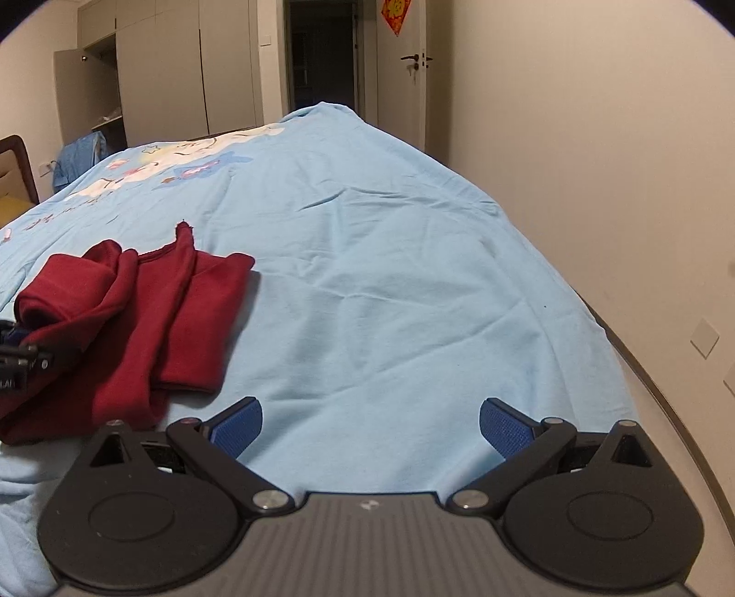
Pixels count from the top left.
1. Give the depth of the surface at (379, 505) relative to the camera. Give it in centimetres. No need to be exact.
5 centimetres
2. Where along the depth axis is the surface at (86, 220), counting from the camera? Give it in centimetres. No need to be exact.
60 centimetres
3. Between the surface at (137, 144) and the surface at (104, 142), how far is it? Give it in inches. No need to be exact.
16 inches
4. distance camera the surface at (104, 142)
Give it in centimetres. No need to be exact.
184 centimetres
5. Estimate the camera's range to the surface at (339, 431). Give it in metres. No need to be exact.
0.20 metres
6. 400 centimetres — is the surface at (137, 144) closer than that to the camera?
Yes
